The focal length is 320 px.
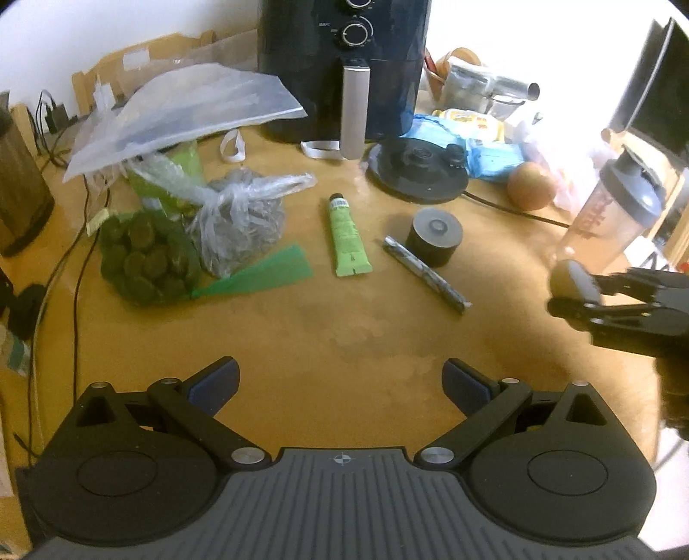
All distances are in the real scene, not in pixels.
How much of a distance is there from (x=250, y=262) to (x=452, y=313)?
207 mm

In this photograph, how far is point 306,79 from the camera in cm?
33.5

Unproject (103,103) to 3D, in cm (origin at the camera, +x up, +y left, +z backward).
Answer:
(35.6, 46.5, -39.4)

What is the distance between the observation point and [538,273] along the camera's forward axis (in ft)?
1.132

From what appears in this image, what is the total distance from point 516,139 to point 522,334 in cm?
35.5

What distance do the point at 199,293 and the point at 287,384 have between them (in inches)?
4.78

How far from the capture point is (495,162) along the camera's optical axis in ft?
1.341

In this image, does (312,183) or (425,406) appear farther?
(312,183)

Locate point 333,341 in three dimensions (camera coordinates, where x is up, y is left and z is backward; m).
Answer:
(-0.045, 0.013, -0.278)

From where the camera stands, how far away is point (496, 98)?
42.7cm

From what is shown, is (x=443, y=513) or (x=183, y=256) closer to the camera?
(x=443, y=513)

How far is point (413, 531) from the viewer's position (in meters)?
0.041

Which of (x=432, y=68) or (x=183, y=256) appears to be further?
(x=432, y=68)

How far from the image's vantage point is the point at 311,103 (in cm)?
36.6

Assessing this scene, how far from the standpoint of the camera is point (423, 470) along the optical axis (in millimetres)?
57

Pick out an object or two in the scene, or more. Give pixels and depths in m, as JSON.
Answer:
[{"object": "patterned pen", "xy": [424, 274], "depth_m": 0.315}, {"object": "wooden table", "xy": [301, 337], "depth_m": 0.276}, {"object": "green tube", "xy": [346, 235], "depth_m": 0.322}, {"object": "black cylinder", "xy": [432, 237], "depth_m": 0.308}]

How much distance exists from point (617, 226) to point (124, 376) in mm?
510

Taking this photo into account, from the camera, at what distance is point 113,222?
28.3cm
